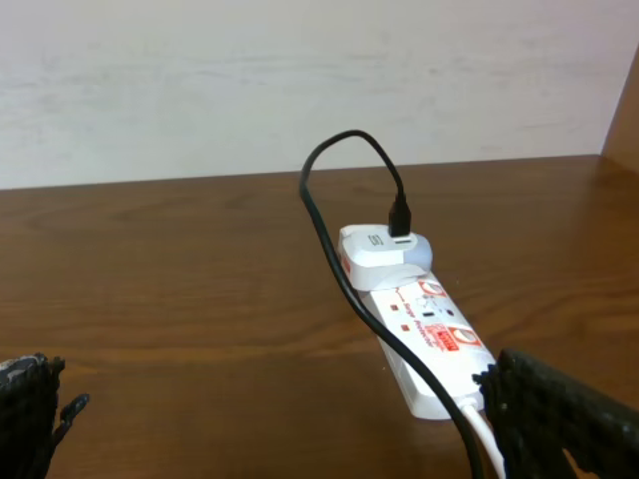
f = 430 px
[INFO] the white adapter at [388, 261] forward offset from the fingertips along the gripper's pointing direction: 22.8cm
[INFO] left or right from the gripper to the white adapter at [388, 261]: right
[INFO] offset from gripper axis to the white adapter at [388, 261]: right 9.5cm; down 8.6cm
